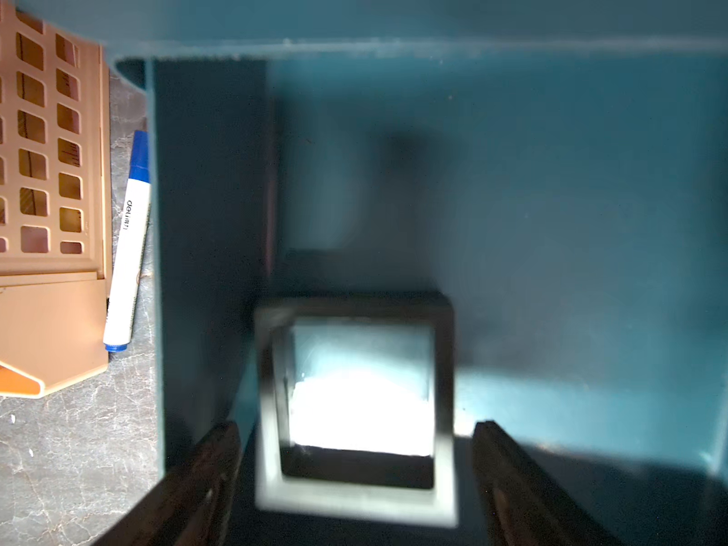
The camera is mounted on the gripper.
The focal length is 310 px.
Wrist camera view: which way, up or down, to aim the gripper at the blue cap near (140, 158)?
Up
Is it a move to the right to line the TCP up with the blue cap near (140, 158)? (yes/no)
No
Determine how far the end effector tips are from the black brooch box near (354, 406). Use centimeters.
3.3cm
Distance the end effector must still advance to draw level with the blue cap near (140, 158) in centimeters?
15.4cm
